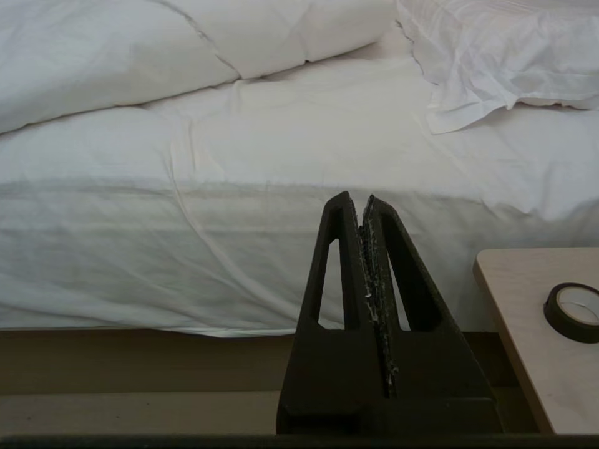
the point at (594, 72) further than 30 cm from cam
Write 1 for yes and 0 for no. 1
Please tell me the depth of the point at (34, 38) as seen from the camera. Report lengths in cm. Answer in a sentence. The camera is 53.4 cm from the point at (34, 38).
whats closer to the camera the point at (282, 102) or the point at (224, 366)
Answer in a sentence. The closer one is the point at (282, 102).
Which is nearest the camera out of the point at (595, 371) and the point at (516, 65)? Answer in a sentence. I'd say the point at (595, 371).
